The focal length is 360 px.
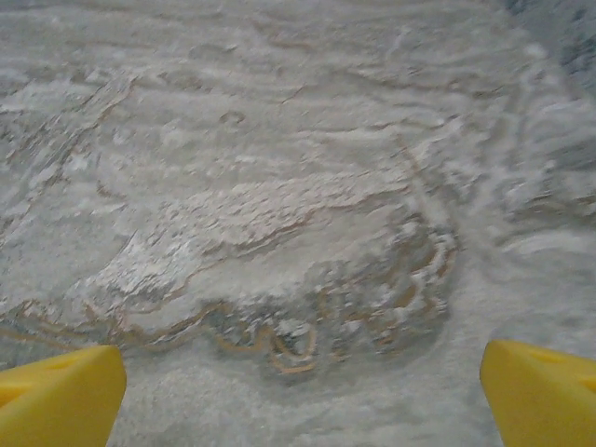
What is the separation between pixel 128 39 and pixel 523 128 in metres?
0.277

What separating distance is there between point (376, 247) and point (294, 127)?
0.090 meters

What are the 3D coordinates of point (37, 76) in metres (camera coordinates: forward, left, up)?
(0.235, 0.171, 0.096)

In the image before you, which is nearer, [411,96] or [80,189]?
[80,189]

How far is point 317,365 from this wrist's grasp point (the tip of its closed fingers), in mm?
43

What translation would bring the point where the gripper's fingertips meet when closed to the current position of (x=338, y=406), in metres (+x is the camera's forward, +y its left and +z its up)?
(0.031, -0.012, -0.027)

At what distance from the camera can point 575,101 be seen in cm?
23.3

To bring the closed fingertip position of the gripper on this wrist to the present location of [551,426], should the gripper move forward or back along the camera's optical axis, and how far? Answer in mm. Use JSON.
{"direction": "back", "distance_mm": 24}

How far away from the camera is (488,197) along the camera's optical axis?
18.2cm

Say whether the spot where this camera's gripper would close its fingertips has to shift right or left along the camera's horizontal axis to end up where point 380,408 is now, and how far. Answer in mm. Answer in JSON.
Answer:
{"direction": "right", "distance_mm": 27}

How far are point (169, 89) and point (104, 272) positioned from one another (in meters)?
0.132

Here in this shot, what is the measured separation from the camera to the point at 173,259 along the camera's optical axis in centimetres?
15.8

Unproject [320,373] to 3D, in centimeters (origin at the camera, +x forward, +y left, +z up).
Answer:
(13.1, -0.8, -5.4)

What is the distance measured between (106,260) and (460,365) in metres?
0.149

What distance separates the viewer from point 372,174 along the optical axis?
19.0cm

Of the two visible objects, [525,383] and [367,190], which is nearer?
[525,383]

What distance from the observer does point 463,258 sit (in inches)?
6.33

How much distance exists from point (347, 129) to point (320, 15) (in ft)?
0.473

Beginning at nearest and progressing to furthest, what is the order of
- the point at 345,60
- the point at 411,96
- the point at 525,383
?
the point at 525,383
the point at 411,96
the point at 345,60

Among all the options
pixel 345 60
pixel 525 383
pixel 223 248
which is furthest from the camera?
pixel 345 60

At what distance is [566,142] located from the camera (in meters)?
0.209

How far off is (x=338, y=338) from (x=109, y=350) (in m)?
0.080

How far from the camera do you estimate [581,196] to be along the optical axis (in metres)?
0.185

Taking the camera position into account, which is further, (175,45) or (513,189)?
(175,45)

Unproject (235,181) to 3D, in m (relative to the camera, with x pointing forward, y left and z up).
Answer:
(0.185, 0.033, 0.022)

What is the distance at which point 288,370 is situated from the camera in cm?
13.1

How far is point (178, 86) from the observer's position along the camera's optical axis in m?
0.233
